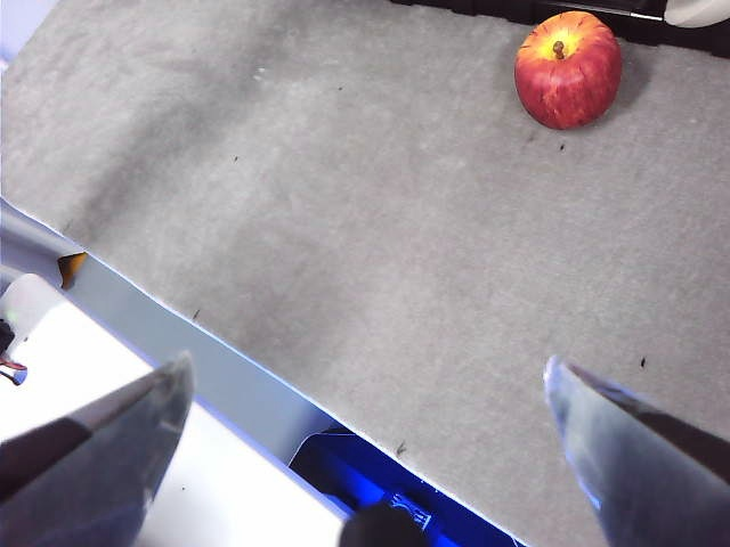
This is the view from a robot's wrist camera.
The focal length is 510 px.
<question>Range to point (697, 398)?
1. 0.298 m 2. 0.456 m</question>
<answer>1</answer>
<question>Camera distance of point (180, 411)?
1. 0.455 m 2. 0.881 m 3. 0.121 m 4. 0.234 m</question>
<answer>3</answer>
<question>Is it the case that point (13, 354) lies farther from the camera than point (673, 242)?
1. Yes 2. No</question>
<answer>1</answer>
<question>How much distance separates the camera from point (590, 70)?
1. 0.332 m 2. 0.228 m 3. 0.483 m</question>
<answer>1</answer>
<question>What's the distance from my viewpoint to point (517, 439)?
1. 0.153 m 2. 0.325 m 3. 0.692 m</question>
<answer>2</answer>
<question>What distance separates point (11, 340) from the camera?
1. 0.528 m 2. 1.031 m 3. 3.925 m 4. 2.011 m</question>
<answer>1</answer>
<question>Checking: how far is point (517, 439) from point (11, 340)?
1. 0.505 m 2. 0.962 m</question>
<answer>1</answer>
